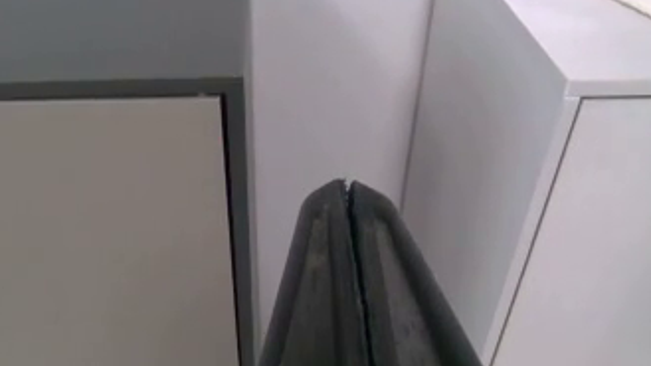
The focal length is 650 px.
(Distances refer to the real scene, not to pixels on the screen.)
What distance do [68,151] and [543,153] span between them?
251 millimetres

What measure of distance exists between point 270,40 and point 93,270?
0.977ft

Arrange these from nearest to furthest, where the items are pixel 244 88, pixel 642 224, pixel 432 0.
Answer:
pixel 244 88
pixel 642 224
pixel 432 0

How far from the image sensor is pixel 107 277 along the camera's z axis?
383 mm

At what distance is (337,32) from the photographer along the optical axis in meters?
0.599

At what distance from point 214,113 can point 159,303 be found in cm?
14.3

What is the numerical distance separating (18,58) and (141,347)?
199 millimetres

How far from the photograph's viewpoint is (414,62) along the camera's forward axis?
0.623 meters

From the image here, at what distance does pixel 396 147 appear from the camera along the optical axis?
2.231ft

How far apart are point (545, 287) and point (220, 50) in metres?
0.249

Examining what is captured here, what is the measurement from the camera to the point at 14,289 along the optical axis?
1.265 feet

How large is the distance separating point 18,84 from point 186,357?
0.696 ft

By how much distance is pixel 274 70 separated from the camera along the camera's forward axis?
0.618m

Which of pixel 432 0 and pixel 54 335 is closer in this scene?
pixel 54 335

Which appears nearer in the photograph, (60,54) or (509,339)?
(60,54)

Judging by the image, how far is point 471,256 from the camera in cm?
48.7

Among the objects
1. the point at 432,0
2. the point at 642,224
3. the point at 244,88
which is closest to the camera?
the point at 244,88

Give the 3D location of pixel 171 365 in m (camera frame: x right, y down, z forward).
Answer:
(-0.107, 0.125, 0.438)

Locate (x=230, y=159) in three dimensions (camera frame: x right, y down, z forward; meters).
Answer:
(-0.050, -0.012, 0.337)

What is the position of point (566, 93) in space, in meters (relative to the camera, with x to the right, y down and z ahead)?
(0.119, -0.044, 0.337)

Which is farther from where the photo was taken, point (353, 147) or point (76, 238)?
point (353, 147)

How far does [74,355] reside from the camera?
0.427 metres

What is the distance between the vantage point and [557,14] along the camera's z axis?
1.310 ft
